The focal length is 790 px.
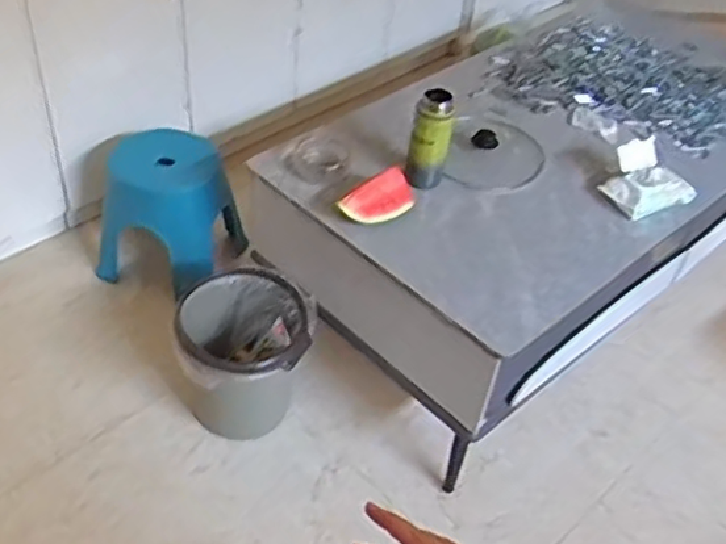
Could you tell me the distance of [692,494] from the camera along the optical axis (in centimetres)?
173.5

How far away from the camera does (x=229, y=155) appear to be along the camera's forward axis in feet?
7.916

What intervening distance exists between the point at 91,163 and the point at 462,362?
115.9cm

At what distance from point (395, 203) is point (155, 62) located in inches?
35.32

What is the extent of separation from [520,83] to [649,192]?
1.819ft

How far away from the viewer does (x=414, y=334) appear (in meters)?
1.546

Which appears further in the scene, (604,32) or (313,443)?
(604,32)

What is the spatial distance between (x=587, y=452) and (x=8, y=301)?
4.608 ft

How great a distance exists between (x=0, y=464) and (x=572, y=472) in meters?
1.219

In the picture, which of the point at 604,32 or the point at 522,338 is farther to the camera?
the point at 604,32

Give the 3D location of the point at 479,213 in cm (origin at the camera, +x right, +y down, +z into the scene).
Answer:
(22.7, -11.7, 160.4)

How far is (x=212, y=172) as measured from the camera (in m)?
1.976

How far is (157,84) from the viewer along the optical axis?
2.103m

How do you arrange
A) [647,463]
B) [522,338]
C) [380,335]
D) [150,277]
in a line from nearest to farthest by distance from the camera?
[522,338]
[380,335]
[647,463]
[150,277]

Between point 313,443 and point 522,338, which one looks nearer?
point 522,338

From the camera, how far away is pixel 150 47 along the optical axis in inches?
80.05

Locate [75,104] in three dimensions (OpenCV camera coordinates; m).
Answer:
(-0.732, -0.428, 1.944)

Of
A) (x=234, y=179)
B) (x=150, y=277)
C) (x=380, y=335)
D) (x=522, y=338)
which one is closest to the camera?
(x=522, y=338)

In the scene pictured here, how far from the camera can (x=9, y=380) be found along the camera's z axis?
1.769 m

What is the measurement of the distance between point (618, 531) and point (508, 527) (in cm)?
23.5

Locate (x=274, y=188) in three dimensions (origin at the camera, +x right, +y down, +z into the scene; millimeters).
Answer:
(-189, -177, 1659)

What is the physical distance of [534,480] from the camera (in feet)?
5.808

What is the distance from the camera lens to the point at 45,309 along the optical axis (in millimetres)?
1914
